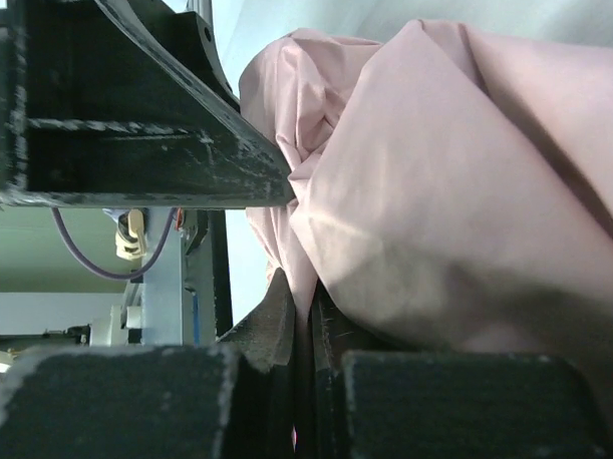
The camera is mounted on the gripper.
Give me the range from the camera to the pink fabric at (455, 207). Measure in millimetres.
The camera is 81 mm from the pink fabric at (455, 207).

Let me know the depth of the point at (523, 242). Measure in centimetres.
Roughly 7 cm from the viewpoint.

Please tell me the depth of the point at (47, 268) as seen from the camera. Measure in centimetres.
Maybe 234 cm.

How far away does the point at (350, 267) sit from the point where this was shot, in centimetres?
The depth is 9 cm.

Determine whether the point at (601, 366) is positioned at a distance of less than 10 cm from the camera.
Yes.

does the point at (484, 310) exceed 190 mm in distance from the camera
No.

